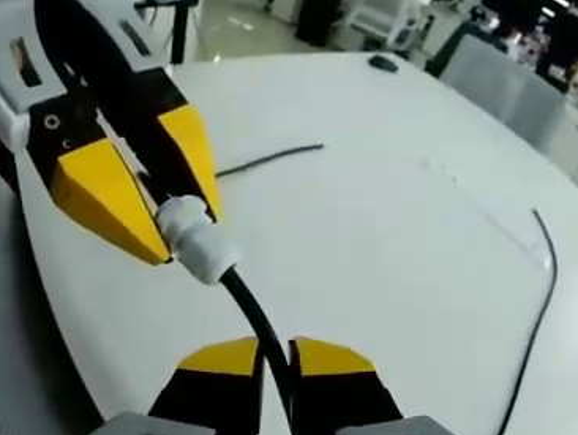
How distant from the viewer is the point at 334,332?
0.294 m

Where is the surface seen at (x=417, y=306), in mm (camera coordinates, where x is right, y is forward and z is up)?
(141, 339, -99)

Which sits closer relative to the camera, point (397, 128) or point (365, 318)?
point (365, 318)

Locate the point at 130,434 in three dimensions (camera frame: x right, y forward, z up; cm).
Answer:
(-3.0, 5.0, -4.4)

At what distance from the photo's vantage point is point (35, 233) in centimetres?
26.5

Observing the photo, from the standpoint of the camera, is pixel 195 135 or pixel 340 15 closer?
pixel 195 135

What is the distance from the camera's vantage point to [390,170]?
516 millimetres

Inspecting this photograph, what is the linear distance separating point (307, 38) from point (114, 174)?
148.87 inches

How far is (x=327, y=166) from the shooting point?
0.474 m

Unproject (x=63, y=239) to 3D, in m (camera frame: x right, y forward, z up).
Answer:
(-0.219, 0.274, -0.028)

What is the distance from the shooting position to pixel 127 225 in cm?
10.0

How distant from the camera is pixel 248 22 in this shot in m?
3.376

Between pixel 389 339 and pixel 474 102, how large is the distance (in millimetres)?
1021

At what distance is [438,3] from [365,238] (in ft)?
18.455

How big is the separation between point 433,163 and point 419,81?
0.514 m

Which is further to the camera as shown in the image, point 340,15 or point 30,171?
point 340,15

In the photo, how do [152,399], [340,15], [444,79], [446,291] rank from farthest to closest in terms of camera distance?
[340,15]
[444,79]
[446,291]
[152,399]

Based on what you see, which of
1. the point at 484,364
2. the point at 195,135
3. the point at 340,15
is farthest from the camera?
the point at 340,15

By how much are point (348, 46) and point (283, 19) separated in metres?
1.039

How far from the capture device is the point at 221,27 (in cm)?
307.1

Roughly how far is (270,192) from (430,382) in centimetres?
28.2

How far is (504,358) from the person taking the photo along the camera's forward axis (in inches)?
12.16

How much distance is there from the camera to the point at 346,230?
1.290ft
